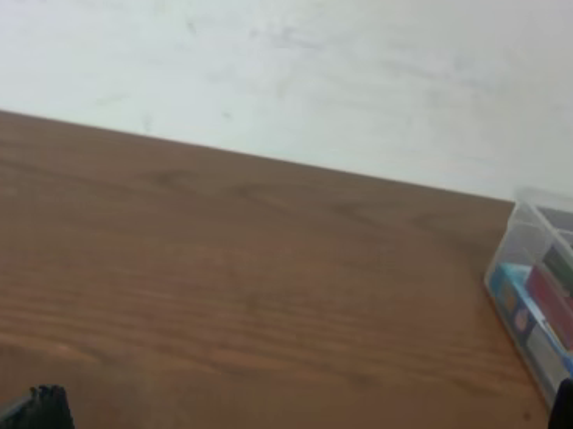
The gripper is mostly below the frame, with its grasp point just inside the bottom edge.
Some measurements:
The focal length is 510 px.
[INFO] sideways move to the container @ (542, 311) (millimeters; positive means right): +197
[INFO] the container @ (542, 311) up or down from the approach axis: down
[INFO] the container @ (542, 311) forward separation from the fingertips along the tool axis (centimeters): 26
